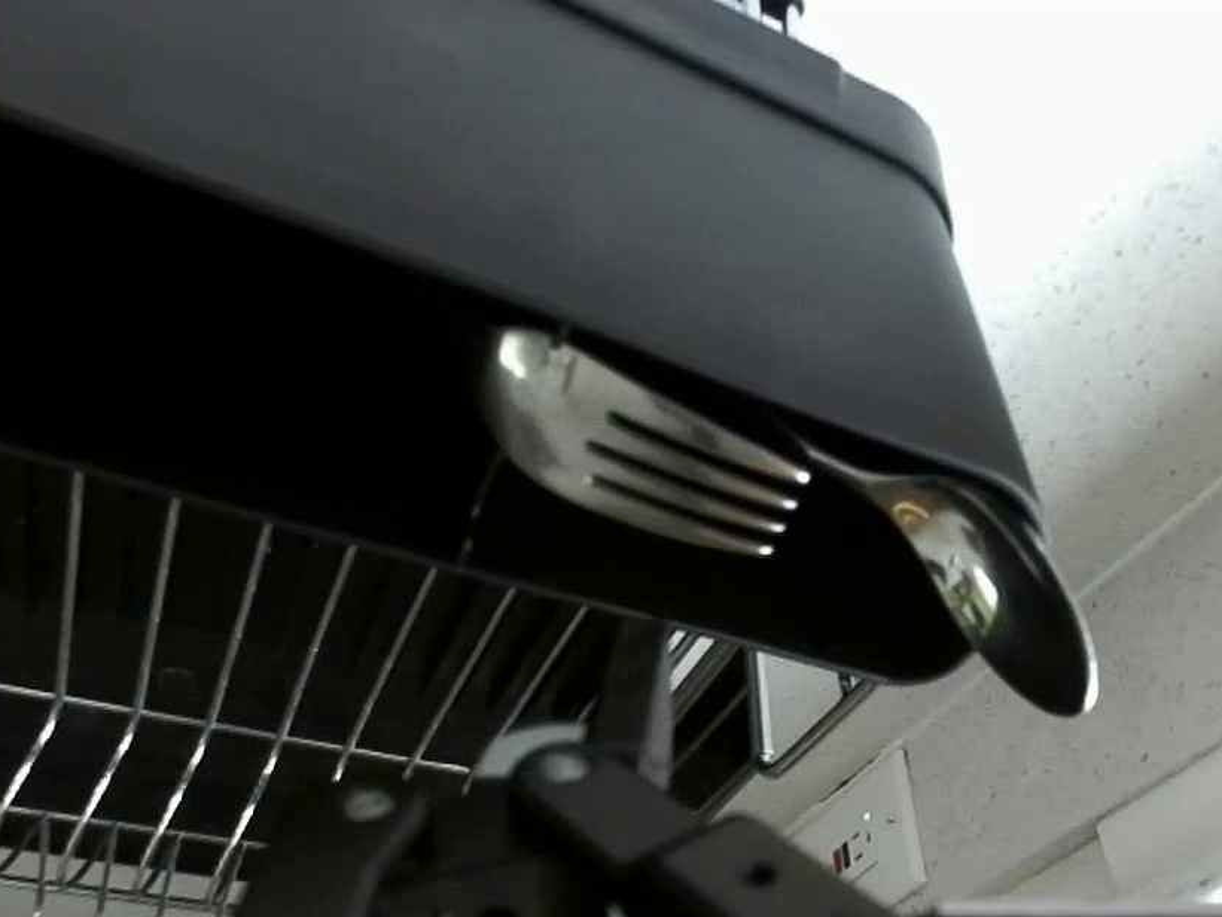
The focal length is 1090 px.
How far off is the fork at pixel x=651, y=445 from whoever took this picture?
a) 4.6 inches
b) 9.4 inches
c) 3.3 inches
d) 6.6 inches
d
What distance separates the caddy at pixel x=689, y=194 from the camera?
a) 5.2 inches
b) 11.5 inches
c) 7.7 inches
c
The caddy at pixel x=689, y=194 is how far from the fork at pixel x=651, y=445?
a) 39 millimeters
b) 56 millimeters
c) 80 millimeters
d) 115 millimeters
b
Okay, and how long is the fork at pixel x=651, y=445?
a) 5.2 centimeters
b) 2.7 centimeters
a
